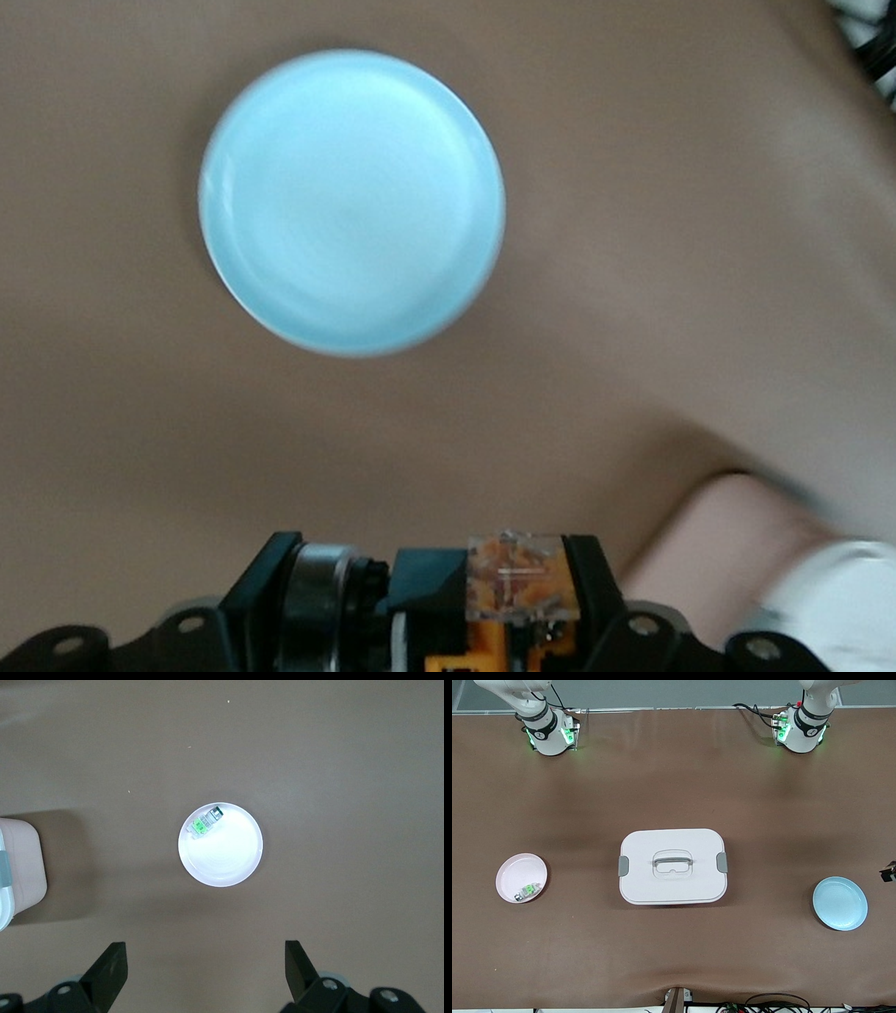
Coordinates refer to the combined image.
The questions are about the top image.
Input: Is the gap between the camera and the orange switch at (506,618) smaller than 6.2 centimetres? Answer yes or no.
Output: no
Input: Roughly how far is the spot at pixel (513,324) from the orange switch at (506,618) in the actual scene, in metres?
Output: roughly 0.351 metres
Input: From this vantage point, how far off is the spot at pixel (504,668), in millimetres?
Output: roughly 119 millimetres
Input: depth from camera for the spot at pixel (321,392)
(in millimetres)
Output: roughly 439 millimetres
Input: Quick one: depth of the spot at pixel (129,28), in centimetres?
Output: roughly 32.7 centimetres
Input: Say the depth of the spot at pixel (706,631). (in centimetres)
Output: roughly 50.1 centimetres
